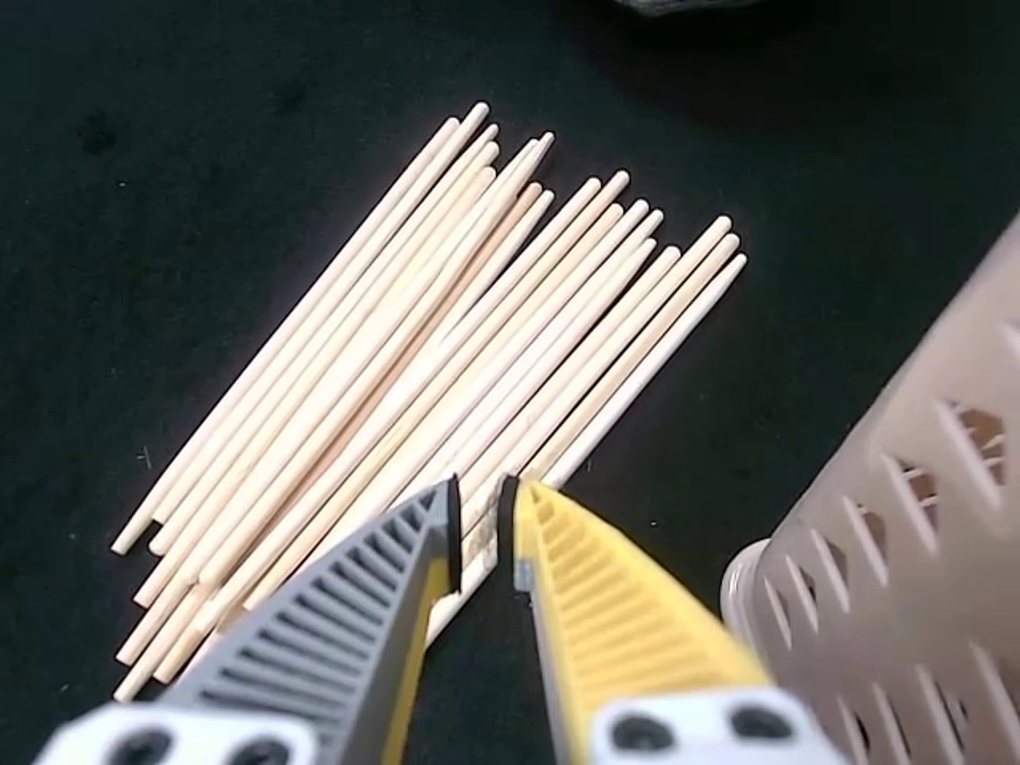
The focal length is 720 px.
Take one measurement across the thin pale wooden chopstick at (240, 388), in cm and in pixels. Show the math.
Physical span ≈ 19.5 cm
Endpoints: (114, 551), (451, 118)
Apparent span = sqrt((451 - 114)^2 + (551 - 118)^2) = 549 px
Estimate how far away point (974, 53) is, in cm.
30.8
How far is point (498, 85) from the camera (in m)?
0.306
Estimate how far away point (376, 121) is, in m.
0.297
